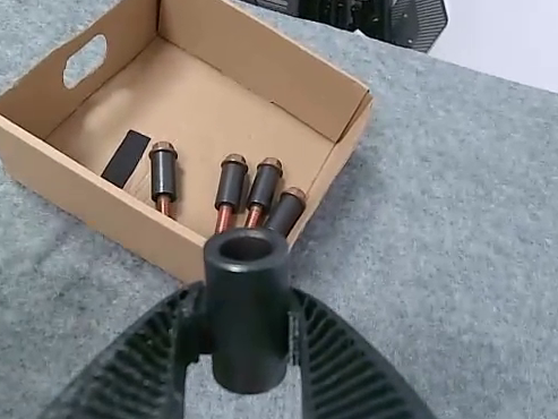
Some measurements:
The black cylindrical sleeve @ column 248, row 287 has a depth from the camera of 116 millimetres.
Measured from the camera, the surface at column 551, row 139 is 506 millimetres away.
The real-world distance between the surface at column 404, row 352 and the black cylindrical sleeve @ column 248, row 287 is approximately 287 millimetres.
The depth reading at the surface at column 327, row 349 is 108 millimetres.
